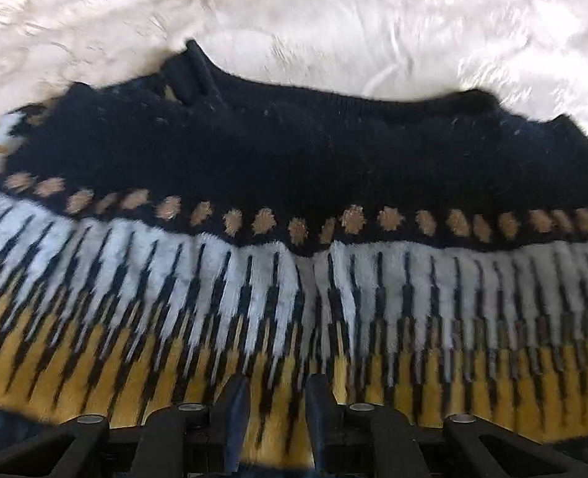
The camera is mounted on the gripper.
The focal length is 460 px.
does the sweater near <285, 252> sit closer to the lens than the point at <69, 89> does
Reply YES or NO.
YES
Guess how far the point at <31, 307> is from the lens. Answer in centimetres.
Around 16.6 centimetres.
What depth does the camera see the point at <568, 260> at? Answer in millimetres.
I'd estimate 191 millimetres.
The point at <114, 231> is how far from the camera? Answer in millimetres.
The camera is 186 millimetres from the point at <114, 231>.
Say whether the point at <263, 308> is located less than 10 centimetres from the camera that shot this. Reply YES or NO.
NO
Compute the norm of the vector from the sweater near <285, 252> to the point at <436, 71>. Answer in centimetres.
15.9 centimetres
